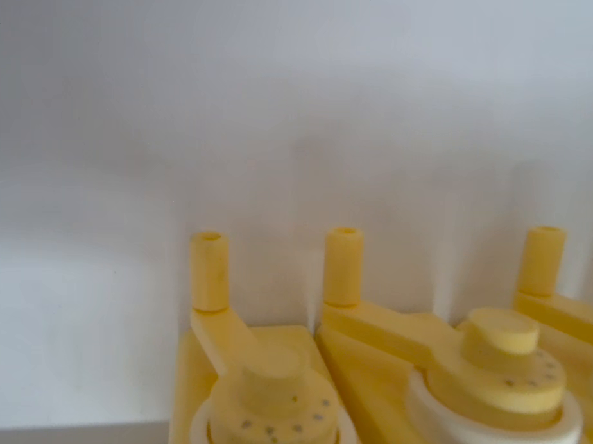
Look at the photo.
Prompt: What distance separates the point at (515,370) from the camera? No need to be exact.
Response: Somewhere near 9 cm.

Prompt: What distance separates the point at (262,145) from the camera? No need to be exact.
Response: Somewhere near 14 cm.

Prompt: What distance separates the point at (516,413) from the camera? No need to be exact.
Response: Somewhere near 9 cm.

